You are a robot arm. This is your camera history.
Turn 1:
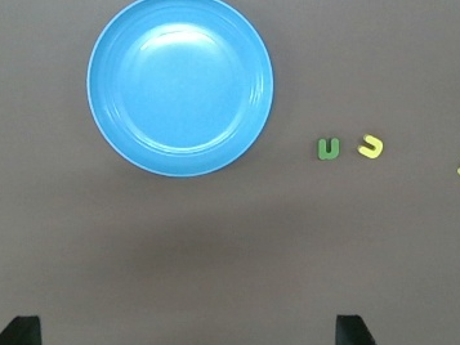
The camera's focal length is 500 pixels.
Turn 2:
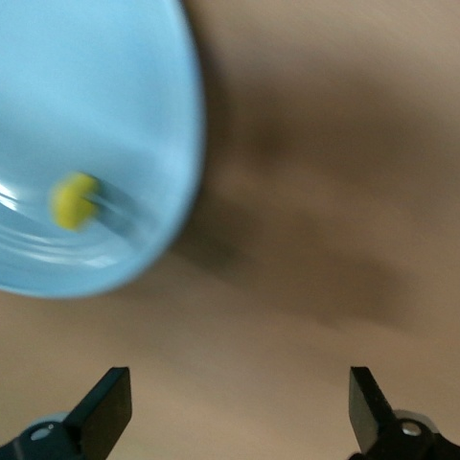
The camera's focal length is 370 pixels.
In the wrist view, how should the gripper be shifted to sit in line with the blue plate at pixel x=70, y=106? Left 7.5 cm, up 11.8 cm
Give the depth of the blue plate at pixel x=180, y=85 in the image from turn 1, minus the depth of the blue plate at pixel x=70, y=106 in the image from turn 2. 38.7 cm
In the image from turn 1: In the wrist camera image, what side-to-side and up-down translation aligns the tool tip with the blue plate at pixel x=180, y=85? Left 3.5 cm, up 8.6 cm
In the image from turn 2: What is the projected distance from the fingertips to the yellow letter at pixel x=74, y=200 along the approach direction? Around 1.0 cm
